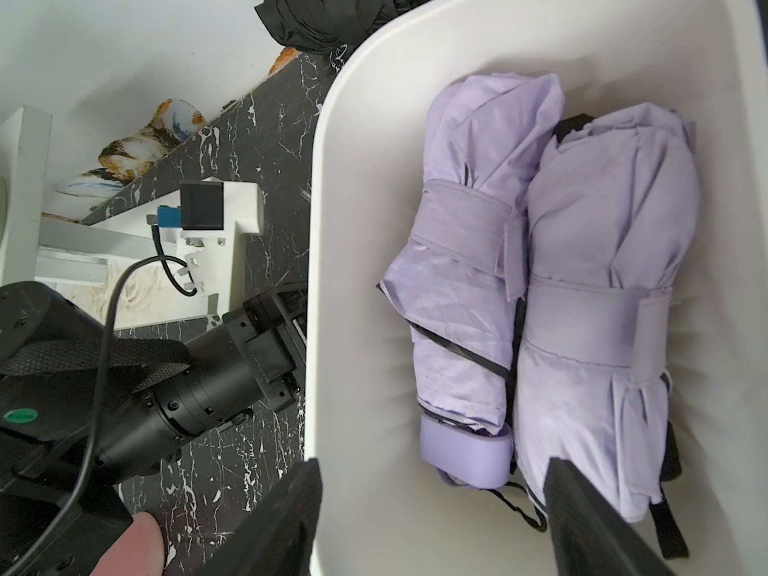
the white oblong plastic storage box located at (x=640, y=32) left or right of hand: Right
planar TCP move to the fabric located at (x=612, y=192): Right: 2.4 in / up: 2.3 in
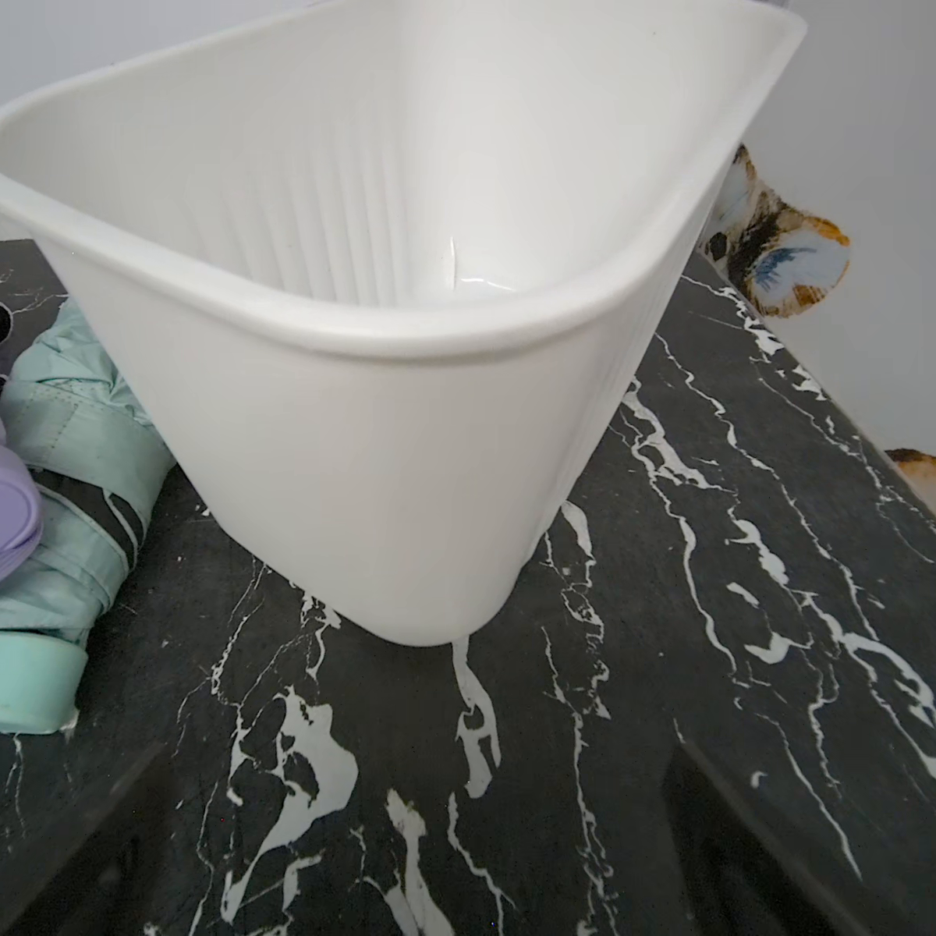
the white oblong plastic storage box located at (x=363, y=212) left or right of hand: Left
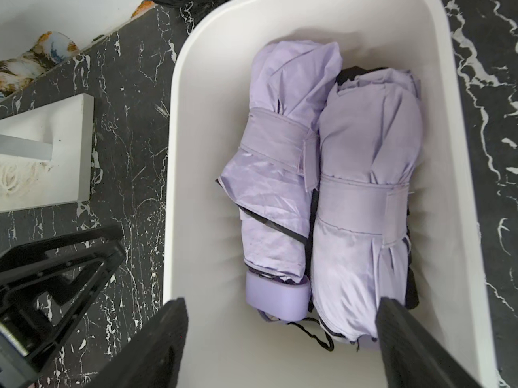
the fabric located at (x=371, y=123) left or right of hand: Right
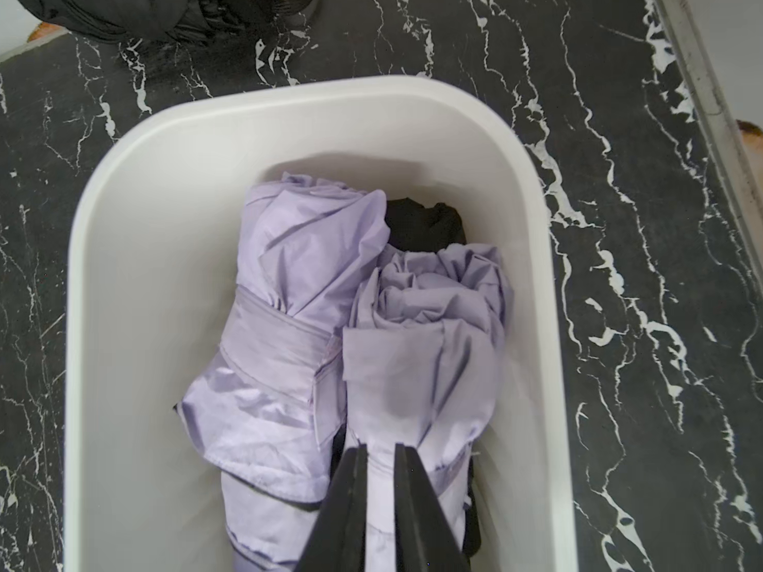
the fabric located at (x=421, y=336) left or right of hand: Right
